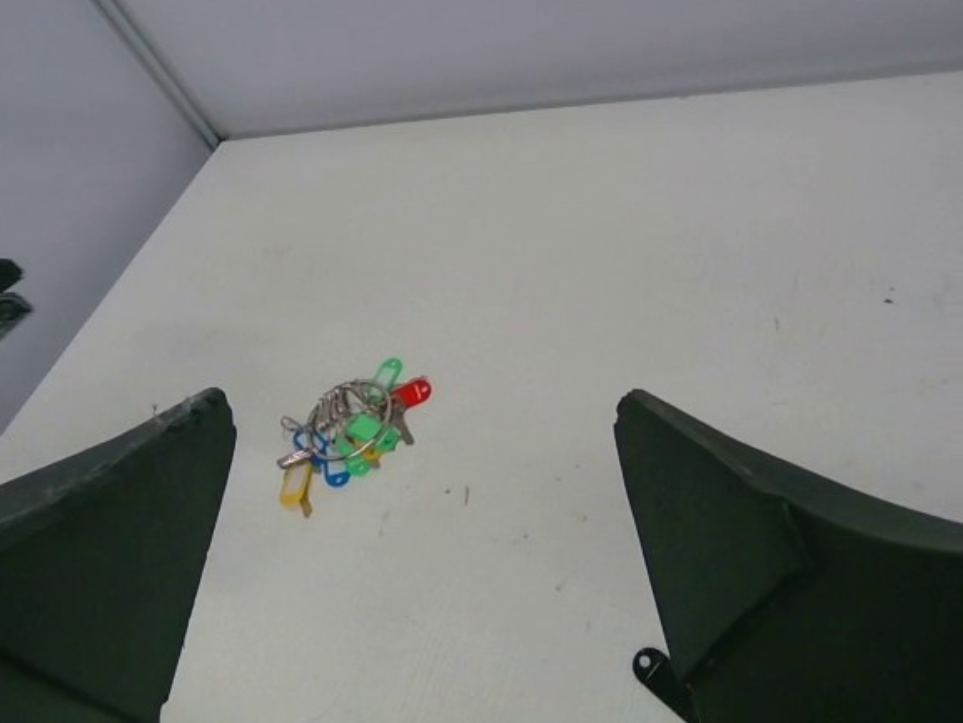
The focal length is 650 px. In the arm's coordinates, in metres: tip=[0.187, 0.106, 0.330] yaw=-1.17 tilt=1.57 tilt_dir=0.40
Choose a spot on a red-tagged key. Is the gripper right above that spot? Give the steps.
Red-tagged key: at (416, 389)
Where the gripper would land: (629, 679)
Offset right in the picture ≈ -0.140 m
Offset up in the picture ≈ 0.237 m
Picture right, in the arm's axes = (cos(yaw), sin(yaw)) = (cos(-1.17), sin(-1.17)) = (0.390, -0.921)
Picture up, in the arm's axes = (-sin(yaw), cos(yaw)) = (0.921, 0.390)
Move = offset right × picture right + offset up × picture up = -0.140 × (0.390, -0.921) + 0.237 × (0.921, 0.390) = (0.164, 0.221) m
Goal = tip + move = (0.187, 0.106) + (0.164, 0.221) = (0.351, 0.327) m
Length of the move = √(0.164² + 0.221²) = 0.275 m
Lined up (within 0.02 m)? 0.275 ≥ 0.02, so no
